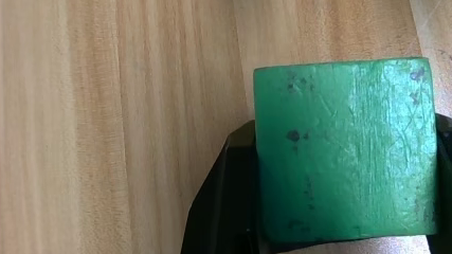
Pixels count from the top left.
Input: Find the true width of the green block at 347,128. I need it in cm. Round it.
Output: 4
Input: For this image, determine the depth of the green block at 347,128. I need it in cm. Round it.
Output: 9
